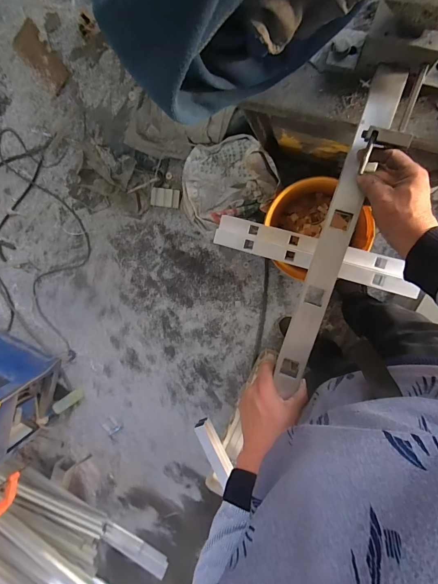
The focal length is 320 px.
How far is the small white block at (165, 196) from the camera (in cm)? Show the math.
Opposite edges: (150, 198), (180, 198)
Physical size: about 12.5 cm
Size in the image = 180 - 150 = 30 px
Depth = focal length * physical size / size in the image = 320 * 12.5 / 30 = 133.3 cm
